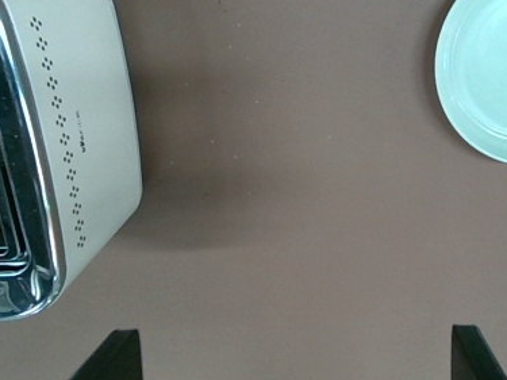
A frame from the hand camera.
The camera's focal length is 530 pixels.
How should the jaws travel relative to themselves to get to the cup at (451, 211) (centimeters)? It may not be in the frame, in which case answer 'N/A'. N/A
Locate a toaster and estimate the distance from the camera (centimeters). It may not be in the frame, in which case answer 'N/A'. (73, 122), 37.4 cm
